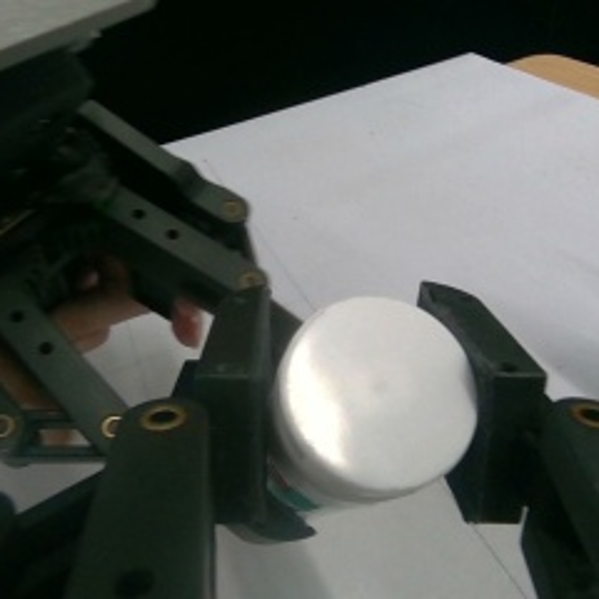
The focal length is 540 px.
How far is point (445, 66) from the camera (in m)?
0.525
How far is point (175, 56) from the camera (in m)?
0.753
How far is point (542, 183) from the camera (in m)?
0.348
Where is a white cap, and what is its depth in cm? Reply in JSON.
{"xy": [375, 408], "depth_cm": 7.7}
